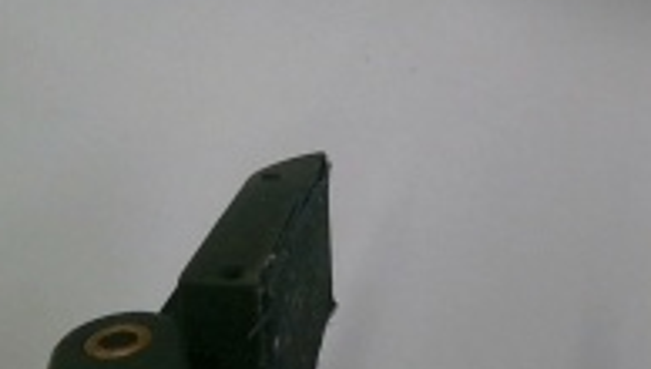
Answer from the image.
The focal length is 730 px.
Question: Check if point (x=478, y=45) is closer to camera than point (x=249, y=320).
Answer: No

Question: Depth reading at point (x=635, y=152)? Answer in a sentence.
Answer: The depth at point (x=635, y=152) is 21.1 cm.

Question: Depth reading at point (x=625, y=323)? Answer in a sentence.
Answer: Point (x=625, y=323) has a depth from the camera of 18.3 cm.

